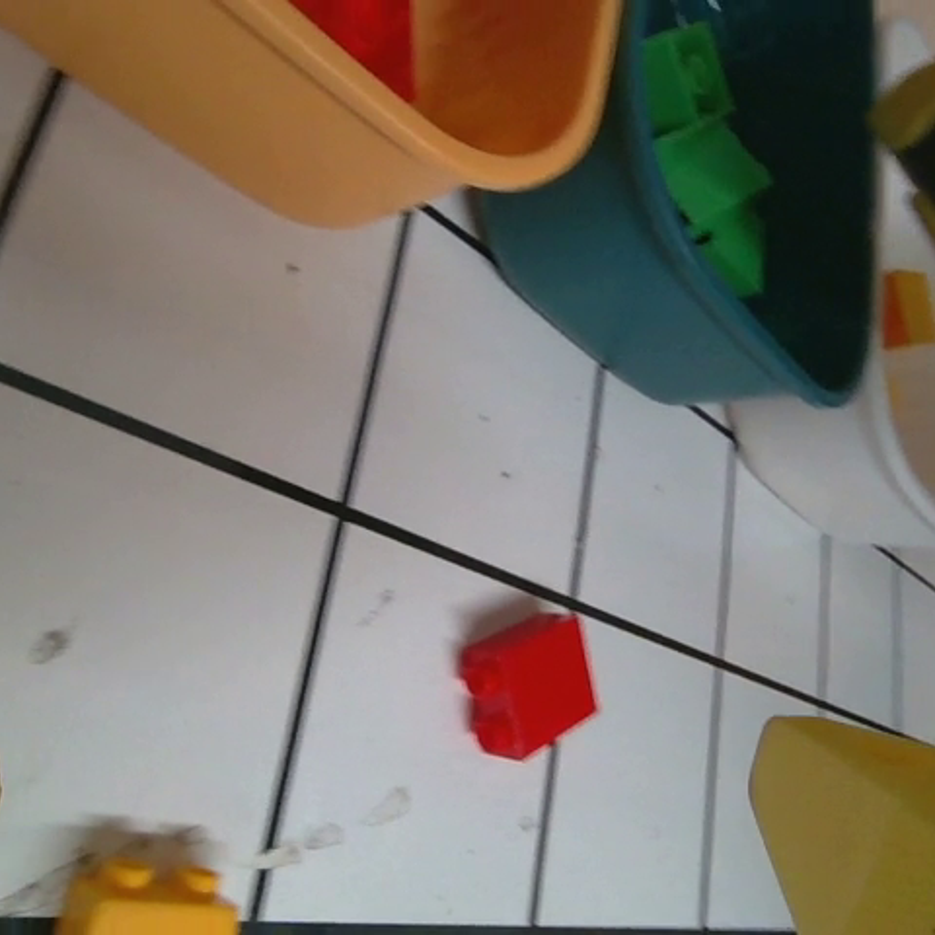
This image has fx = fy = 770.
<question>Is a right pan the correct fix for the orange tub at column 238, row 82 being off-centre?</question>
<answer>No</answer>
<question>Is the statement 'the yellow lego at column 121, row 897 is to the left of the gripper, as the camera sees it' true or false?</question>
<answer>True</answer>
